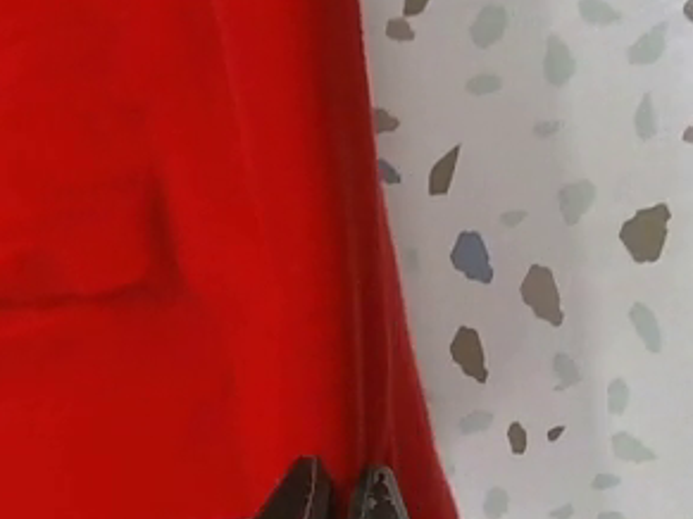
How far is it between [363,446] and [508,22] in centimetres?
20.6

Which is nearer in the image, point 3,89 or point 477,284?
point 477,284

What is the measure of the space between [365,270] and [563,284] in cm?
16.3

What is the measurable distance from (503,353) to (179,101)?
0.14 metres

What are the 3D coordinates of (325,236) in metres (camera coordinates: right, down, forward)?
(-0.003, -0.003, 0.152)

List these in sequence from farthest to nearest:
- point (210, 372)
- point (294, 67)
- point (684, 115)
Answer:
point (210, 372) → point (684, 115) → point (294, 67)

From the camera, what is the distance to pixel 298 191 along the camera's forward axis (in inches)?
5.99

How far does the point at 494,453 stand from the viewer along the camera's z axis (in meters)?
0.30

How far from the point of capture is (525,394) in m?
0.30

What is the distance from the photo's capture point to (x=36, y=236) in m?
0.34

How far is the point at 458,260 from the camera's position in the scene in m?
0.31

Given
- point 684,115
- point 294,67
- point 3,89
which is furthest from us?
point 3,89

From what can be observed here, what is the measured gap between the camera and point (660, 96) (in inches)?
11.86

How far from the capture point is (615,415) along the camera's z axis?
292mm

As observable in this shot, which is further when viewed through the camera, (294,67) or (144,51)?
(144,51)

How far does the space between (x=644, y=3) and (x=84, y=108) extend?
19.9 centimetres

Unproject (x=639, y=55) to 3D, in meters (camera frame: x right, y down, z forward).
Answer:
(0.096, -0.066, 0.305)

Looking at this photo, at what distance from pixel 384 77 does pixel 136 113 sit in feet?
0.29

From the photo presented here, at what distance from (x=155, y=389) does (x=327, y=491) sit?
0.21 m

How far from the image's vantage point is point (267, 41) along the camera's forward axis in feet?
0.50

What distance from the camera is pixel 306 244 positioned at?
0.15m

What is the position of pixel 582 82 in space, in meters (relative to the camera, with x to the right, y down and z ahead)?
(0.078, -0.058, 0.308)

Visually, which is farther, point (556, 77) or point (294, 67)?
point (556, 77)
